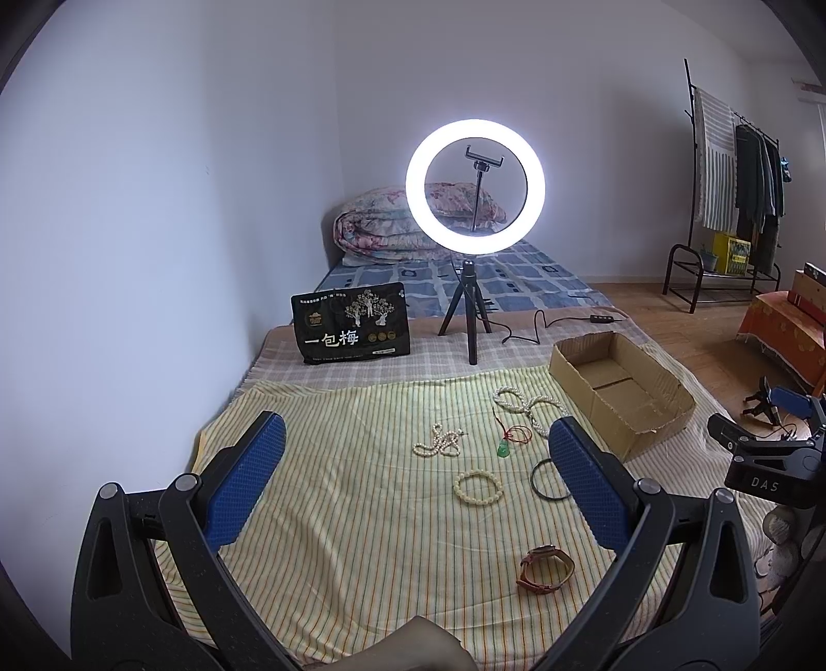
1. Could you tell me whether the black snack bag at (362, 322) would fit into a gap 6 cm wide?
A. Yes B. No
B. No
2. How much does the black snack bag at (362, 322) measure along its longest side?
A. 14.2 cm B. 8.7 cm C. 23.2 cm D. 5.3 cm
C. 23.2 cm
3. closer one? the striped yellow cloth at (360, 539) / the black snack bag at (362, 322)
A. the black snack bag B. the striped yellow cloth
B. the striped yellow cloth
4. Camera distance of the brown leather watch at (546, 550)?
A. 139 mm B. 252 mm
B. 252 mm
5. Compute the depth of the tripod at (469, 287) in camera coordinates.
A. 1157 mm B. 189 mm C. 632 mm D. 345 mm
C. 632 mm
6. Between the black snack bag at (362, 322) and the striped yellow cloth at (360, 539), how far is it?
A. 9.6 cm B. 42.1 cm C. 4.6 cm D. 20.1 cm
B. 42.1 cm
